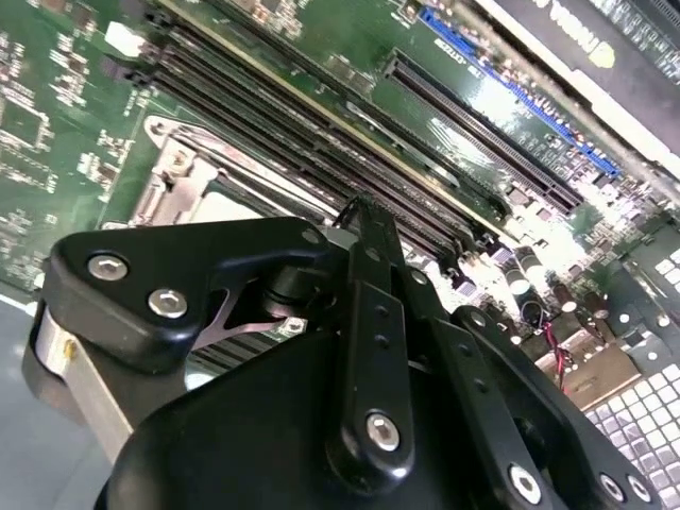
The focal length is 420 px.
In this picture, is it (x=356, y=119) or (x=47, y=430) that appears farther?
(x=47, y=430)

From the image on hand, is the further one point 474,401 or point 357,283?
point 357,283

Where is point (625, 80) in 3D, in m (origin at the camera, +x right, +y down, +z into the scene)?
(0.054, -0.033, 0.079)

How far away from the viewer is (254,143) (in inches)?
6.27

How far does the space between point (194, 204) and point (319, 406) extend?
0.120 m

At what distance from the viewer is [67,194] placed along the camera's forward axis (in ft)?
0.586

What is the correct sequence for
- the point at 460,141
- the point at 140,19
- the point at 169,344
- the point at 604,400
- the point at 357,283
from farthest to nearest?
the point at 604,400 → the point at 460,141 → the point at 140,19 → the point at 357,283 → the point at 169,344

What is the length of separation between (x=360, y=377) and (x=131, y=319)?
0.039 meters

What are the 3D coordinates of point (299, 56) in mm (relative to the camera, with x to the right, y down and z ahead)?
(-13, -66, 142)

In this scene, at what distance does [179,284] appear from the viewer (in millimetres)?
79

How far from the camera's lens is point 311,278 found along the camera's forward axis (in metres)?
0.112

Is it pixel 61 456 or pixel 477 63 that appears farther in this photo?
pixel 61 456

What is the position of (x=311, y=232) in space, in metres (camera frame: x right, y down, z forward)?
(-0.007, -0.005, 0.118)

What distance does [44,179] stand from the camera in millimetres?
175

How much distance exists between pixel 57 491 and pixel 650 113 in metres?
0.228

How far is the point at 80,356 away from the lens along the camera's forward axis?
0.073 metres

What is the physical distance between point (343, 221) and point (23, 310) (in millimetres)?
170

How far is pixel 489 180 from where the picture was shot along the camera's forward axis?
6.54 inches

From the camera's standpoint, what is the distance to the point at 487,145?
14.8cm

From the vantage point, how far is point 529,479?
2.62 inches

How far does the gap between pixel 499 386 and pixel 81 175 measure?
175 mm

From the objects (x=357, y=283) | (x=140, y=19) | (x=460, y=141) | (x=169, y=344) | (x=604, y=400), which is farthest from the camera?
(x=604, y=400)

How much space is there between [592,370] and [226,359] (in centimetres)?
18.0
